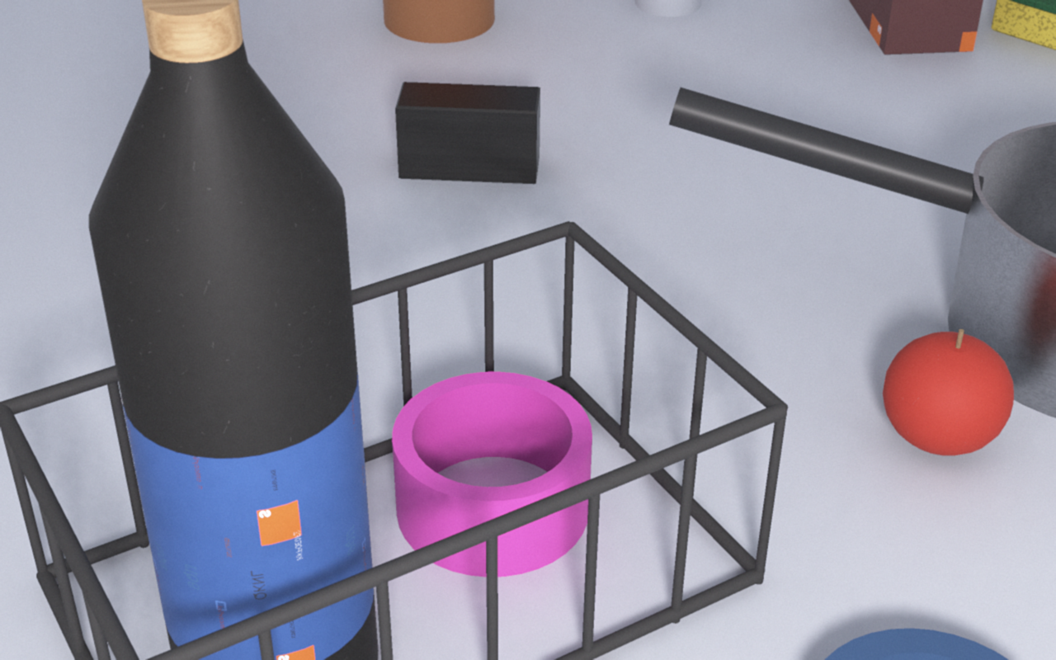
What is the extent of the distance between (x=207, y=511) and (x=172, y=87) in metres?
0.16

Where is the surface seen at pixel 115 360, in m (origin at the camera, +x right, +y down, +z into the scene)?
(-0.147, 0.011, 0.540)

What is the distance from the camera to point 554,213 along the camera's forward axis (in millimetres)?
965

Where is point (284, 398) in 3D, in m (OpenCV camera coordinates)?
(-0.085, 0.024, 0.529)

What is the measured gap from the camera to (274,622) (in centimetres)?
54.3

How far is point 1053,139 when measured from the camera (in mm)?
873

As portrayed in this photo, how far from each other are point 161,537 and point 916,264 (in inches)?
20.62

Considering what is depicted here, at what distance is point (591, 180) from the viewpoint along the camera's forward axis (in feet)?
3.28

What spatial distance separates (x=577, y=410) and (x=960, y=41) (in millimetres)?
583

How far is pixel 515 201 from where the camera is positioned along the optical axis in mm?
976

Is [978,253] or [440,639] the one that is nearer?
[440,639]

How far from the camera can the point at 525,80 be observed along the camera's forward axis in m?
1.11

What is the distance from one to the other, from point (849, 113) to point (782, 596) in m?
0.48

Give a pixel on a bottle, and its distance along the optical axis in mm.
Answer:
(235,346), 509 mm

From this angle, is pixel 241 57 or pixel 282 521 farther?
pixel 282 521

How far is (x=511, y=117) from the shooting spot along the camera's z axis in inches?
37.98

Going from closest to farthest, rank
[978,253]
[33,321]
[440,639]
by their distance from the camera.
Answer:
[440,639], [978,253], [33,321]

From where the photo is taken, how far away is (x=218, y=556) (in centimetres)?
56.6
